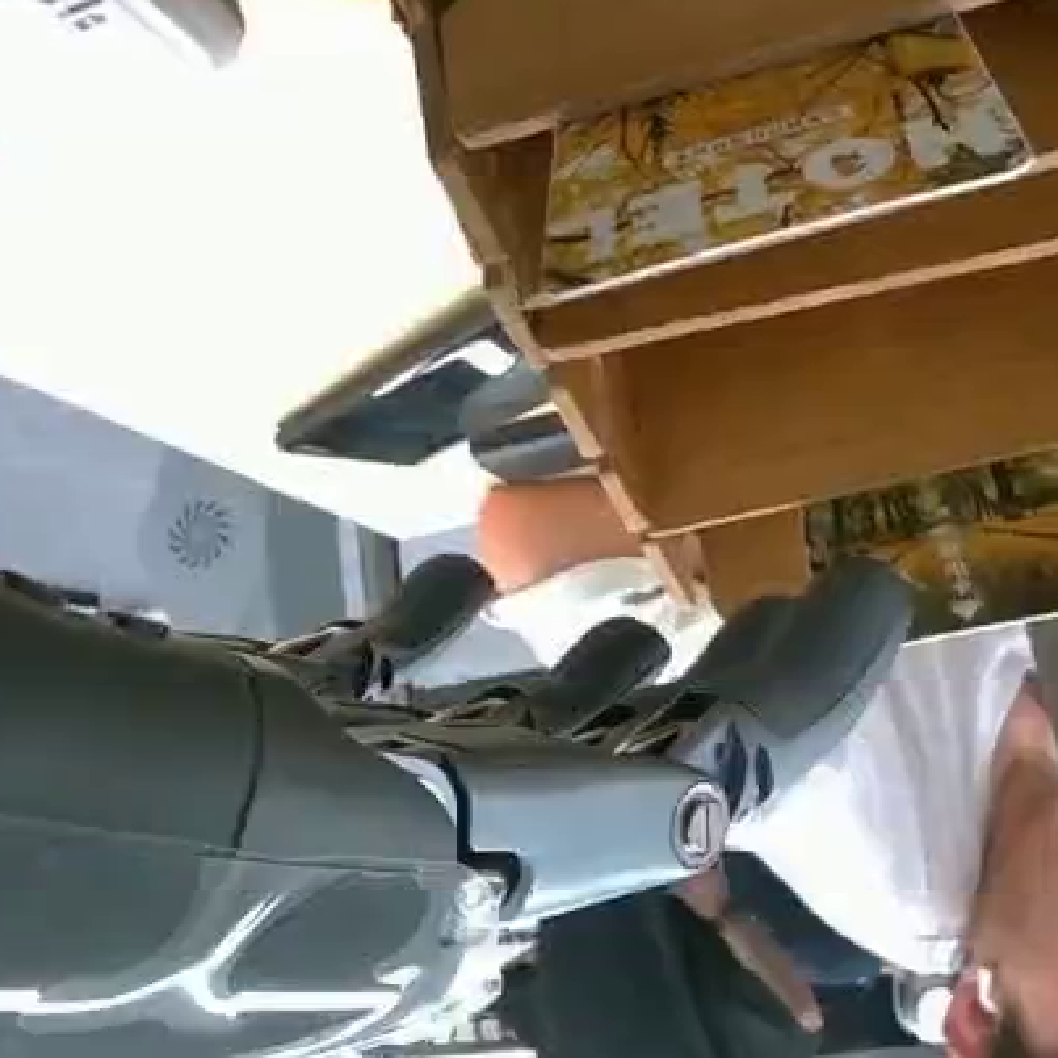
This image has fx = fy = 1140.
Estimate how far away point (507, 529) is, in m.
0.632
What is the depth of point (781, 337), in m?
0.243
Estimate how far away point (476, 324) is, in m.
0.407
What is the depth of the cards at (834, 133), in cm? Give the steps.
Real size ≈ 5.5 cm
Opposite edges: (548, 208), (998, 91)
Size in the image = √((998 - 548)² + (208 - 91)²) = 465 px
Distance = focal length · real size / size in the image = 1140 · 5.5 / 465 = 13.5 cm
